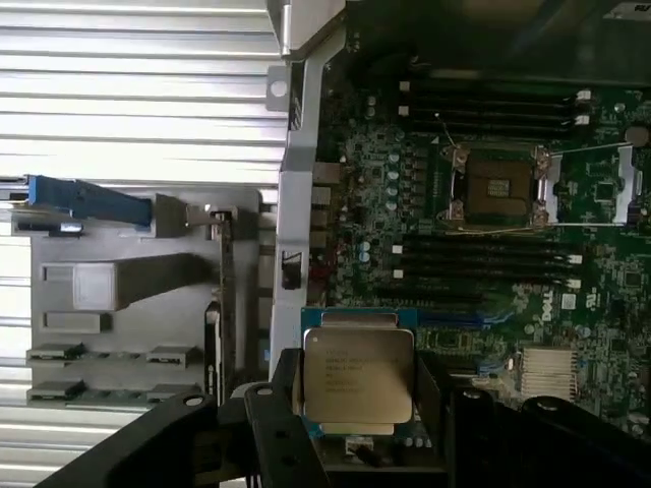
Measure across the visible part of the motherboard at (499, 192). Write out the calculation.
True span ≈ 26.2 cm
Edges: (463, 376), (521, 81)
Span in the image = √((521 − 463)² + (376 − 81)²) = 301 px
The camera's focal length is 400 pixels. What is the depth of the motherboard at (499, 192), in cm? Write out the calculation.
Distance = focal length × true span ÷ span in the image = 400 × 26.2 ÷ 301 = 34.8 cm
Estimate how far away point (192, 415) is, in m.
0.091
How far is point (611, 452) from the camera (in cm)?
7.7
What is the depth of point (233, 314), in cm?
32.0
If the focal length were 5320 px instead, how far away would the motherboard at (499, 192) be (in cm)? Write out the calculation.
Distance = focal length × true span ÷ span in the image = 5320 × 26.2 ÷ 301 = 463.1 cm
